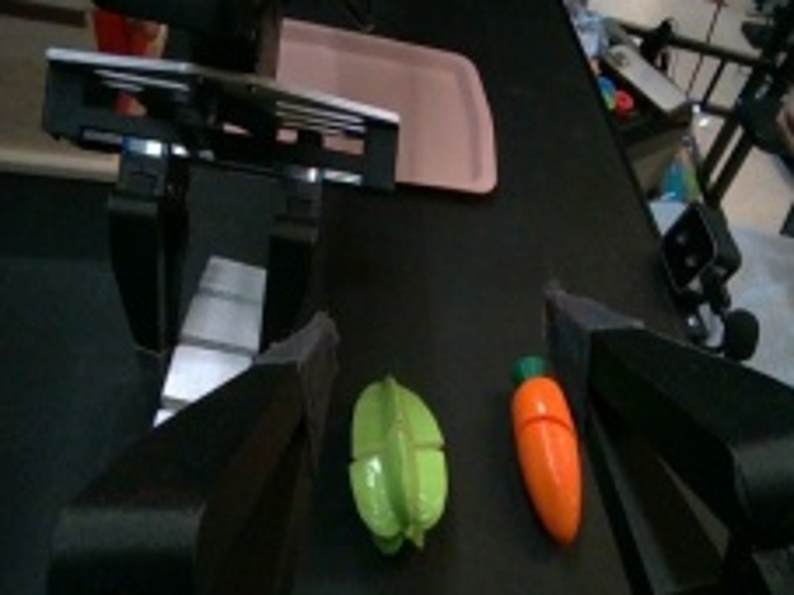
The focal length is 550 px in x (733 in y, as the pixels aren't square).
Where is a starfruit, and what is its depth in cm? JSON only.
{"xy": [397, 474], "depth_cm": 25.8}
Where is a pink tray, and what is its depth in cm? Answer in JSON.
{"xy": [445, 141], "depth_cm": 47.9}
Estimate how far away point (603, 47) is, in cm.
100.9
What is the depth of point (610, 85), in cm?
96.1
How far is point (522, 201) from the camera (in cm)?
46.4
